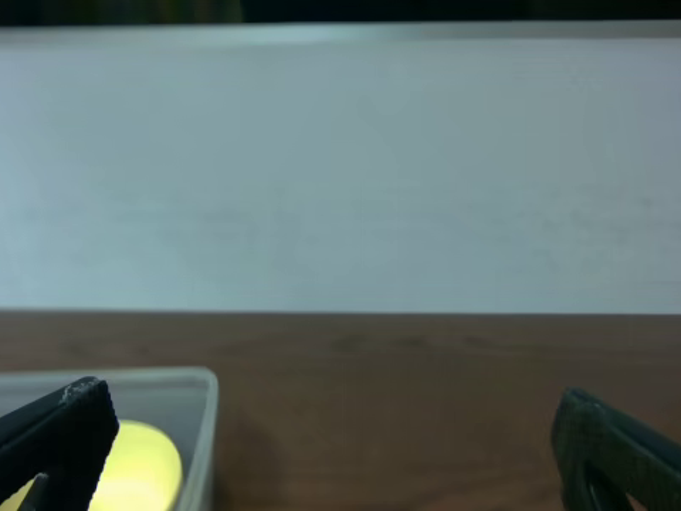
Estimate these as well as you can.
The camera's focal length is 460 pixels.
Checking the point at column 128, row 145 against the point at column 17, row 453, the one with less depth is the point at column 17, row 453.
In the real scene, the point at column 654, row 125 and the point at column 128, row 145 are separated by 65 cm, point to point.
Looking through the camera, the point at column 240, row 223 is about 59 cm away.
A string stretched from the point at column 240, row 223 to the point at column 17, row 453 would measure 54 cm.
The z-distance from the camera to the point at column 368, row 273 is 62 cm.
